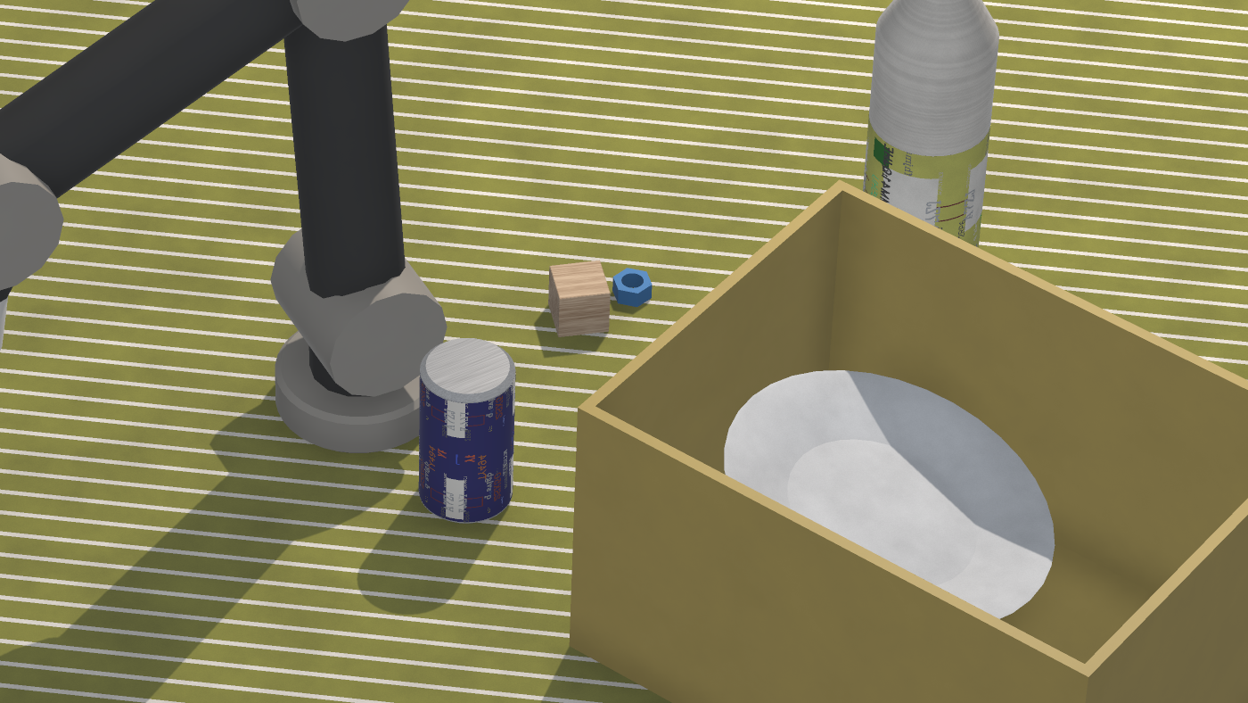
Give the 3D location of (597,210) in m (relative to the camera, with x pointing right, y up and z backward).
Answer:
(-0.020, 0.106, -4.001)

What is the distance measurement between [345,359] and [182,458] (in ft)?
0.484

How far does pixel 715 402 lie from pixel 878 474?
12.2 centimetres

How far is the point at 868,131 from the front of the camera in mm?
3852

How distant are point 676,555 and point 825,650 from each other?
123 millimetres

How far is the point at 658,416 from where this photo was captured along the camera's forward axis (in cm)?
359.6

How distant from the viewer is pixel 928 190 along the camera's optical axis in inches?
151.09

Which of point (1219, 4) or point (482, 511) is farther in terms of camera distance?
point (1219, 4)

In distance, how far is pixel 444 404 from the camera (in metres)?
3.667

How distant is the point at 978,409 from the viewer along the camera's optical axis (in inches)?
146.39

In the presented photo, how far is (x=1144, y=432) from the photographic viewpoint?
3626mm

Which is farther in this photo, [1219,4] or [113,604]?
[1219,4]

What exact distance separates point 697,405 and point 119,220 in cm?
55.8

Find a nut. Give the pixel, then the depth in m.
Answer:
(632, 281), 3.933 m

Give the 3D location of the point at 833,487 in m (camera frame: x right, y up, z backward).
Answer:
(0.142, -0.092, -3.619)

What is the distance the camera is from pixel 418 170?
4.029 meters

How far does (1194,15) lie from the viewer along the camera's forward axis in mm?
4202

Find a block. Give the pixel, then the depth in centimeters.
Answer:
(578, 298), 387.1 centimeters
